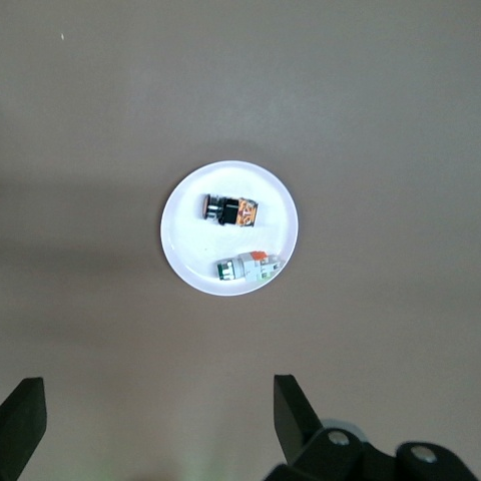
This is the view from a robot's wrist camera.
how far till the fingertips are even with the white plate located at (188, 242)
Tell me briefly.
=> Approximately 37.7 cm.
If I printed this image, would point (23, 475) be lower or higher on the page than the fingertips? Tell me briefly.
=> In the image, point (23, 475) appears lower than the fingertips.
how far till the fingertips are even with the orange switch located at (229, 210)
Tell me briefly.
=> Approximately 34.7 cm.
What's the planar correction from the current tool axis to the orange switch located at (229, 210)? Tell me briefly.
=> It's 7.2 cm right and 6.0 cm up.
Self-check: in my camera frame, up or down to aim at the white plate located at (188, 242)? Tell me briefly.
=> I'd say up.
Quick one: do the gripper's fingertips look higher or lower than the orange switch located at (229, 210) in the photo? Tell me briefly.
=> In the photo, the gripper's fingertips appear lower than the orange switch located at (229, 210).
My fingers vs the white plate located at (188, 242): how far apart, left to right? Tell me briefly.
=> Approximately 2.0 cm right.
